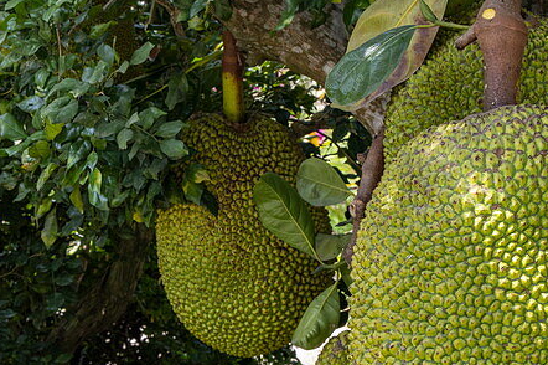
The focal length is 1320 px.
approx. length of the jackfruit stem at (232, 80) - 0.4 feet
